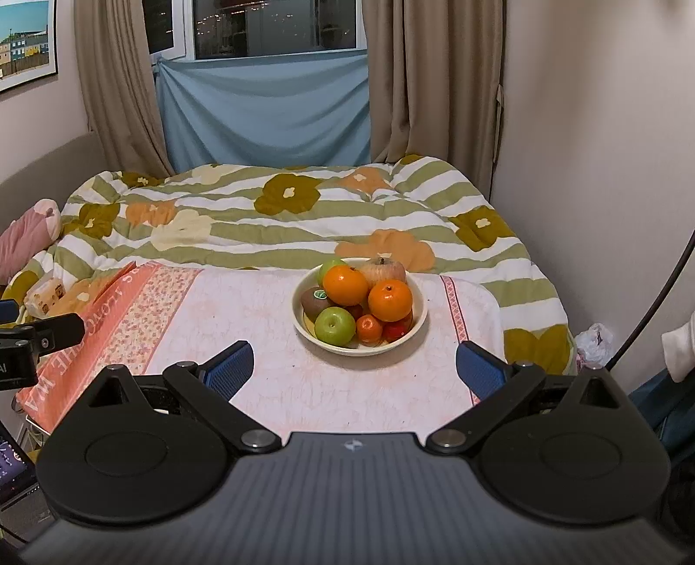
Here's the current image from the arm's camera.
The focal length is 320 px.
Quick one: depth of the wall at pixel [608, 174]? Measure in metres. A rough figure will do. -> 0.70 m
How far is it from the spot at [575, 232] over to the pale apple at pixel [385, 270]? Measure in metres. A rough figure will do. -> 0.84 m
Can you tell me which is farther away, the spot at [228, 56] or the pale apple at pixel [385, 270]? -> The spot at [228, 56]
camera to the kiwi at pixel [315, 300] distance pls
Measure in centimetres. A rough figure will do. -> 45 cm
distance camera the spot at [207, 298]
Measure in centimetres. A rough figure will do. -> 52 cm
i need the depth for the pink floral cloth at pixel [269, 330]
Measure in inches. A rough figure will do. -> 18 in
